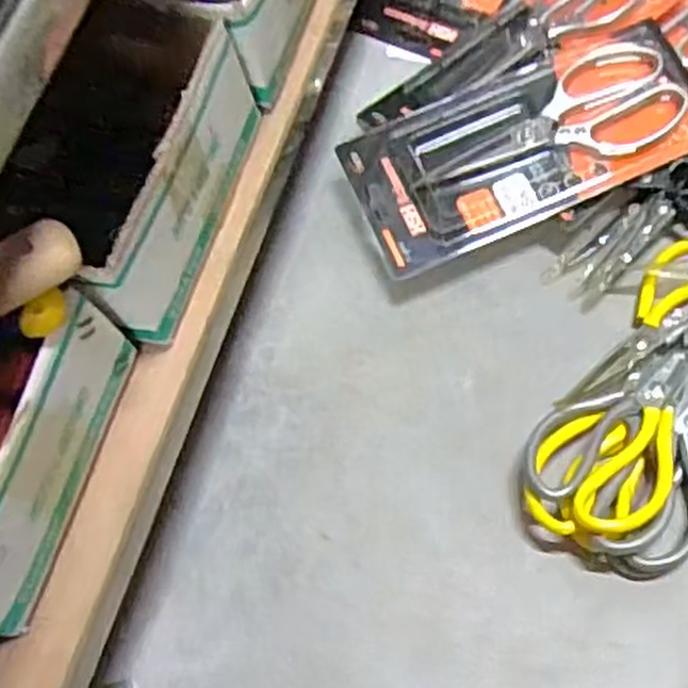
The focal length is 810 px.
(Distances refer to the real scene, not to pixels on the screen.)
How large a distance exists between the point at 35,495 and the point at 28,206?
0.167 metres

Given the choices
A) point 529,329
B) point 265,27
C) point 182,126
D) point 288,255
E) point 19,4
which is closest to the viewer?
point 19,4

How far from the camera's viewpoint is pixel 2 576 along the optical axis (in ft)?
1.459

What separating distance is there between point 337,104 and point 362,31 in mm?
85

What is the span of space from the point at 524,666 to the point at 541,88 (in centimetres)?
43.8

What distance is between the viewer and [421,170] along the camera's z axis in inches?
25.10

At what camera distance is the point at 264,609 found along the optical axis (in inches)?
22.46

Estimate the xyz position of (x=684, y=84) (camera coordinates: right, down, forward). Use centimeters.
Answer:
(26.9, -20.5, 62.1)

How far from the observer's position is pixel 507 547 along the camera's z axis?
1.820 feet

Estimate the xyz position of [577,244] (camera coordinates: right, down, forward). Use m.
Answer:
(0.191, -0.081, 0.643)

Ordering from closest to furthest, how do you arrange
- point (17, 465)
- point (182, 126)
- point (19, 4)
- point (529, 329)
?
point (19, 4)
point (17, 465)
point (182, 126)
point (529, 329)

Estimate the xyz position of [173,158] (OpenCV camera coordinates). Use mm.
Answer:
(-94, -104, 494)

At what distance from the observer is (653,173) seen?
0.618 m

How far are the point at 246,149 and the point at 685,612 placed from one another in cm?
44.1

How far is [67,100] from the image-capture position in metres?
0.534

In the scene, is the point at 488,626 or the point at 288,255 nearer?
the point at 488,626

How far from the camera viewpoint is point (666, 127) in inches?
24.12

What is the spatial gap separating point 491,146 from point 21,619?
17.87 inches

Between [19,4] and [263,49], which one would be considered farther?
[263,49]

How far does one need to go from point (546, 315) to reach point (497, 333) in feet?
0.141

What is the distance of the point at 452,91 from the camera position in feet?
2.297

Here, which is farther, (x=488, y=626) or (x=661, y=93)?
(x=661, y=93)

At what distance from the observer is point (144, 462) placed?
20.33 inches
